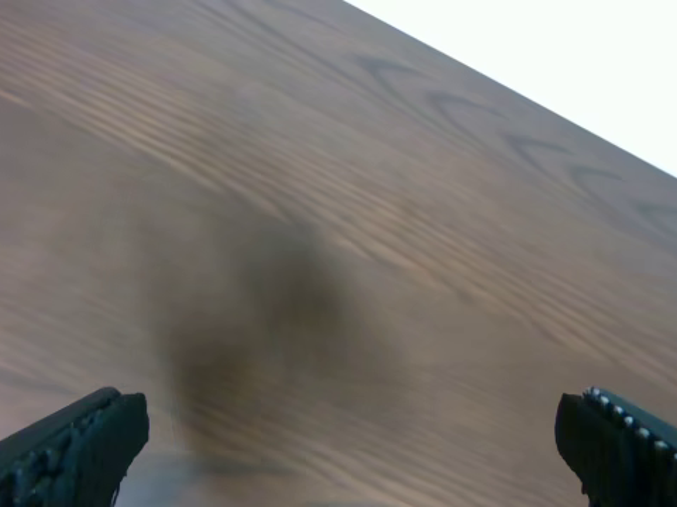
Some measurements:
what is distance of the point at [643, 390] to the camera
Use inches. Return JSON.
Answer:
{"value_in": 17.0}
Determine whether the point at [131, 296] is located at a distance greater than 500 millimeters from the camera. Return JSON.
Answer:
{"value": false}
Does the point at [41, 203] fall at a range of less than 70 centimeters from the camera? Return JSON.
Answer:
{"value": true}
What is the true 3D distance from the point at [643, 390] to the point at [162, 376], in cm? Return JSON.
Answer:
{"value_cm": 43.6}
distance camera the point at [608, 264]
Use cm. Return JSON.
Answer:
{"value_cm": 50.4}
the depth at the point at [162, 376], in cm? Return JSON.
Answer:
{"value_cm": 30.5}
